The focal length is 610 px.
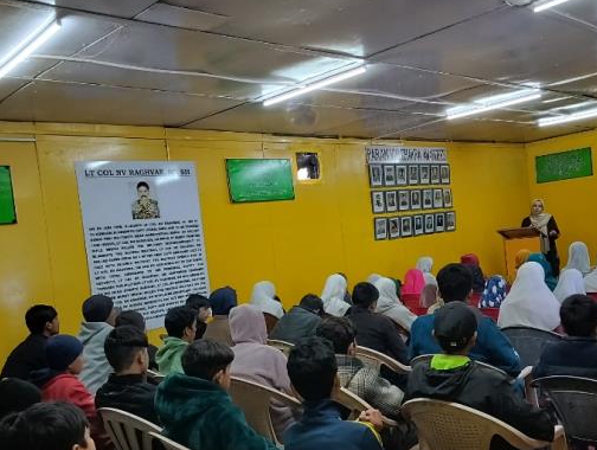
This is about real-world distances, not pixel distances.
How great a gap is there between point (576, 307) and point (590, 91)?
16.5ft

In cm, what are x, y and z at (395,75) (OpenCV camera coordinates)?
(82, -126, 525)

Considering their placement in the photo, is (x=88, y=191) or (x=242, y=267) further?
(x=242, y=267)

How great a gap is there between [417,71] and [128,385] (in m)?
3.63

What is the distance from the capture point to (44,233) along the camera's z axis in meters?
5.44

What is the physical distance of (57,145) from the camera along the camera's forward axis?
561 centimetres

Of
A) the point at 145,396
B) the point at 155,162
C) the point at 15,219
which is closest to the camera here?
the point at 145,396

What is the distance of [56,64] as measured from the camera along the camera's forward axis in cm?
401

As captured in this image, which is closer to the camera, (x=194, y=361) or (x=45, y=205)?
(x=194, y=361)

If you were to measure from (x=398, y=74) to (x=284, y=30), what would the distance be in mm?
1700

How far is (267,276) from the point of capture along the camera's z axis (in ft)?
23.0

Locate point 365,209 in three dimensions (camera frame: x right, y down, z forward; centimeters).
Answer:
(92, -21, 836)

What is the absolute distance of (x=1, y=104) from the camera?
484cm

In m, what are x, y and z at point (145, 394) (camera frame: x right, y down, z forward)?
(-0.71, 0.79, 2.78)

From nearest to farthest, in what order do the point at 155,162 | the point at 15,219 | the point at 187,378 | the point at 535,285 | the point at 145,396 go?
the point at 187,378 < the point at 145,396 < the point at 535,285 < the point at 15,219 < the point at 155,162

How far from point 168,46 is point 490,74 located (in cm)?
307

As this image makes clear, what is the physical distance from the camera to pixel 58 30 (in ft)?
11.2

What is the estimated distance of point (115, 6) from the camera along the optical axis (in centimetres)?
320

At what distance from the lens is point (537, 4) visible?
12.5 ft

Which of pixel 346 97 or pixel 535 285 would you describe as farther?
pixel 346 97

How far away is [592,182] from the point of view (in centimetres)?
998

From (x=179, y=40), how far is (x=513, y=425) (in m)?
2.90

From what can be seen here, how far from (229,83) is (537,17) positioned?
2.29 metres
